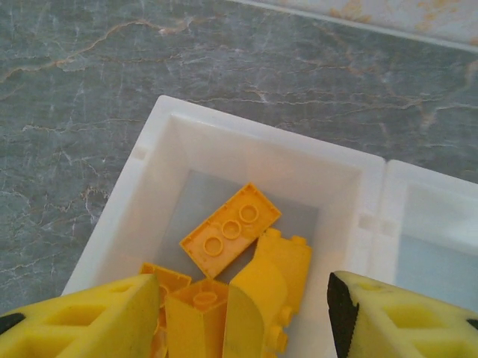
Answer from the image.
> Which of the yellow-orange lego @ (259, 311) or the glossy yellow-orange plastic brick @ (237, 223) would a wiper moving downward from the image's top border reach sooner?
The glossy yellow-orange plastic brick
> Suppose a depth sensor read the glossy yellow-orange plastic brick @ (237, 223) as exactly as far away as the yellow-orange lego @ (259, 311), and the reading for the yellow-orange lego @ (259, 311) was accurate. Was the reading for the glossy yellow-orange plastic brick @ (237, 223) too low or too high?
Too low
